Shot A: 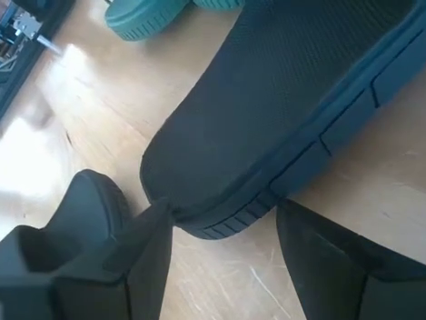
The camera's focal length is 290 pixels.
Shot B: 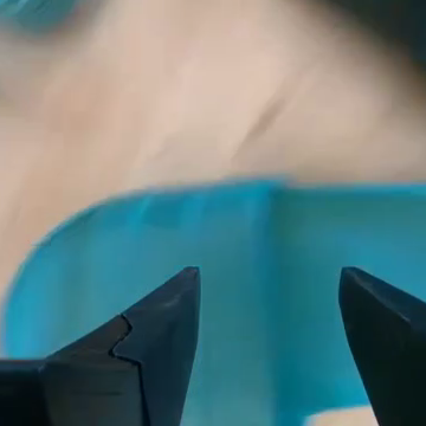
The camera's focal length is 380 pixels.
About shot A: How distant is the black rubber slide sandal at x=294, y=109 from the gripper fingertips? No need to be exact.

0.04 m.

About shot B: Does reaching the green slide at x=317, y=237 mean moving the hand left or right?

Right.

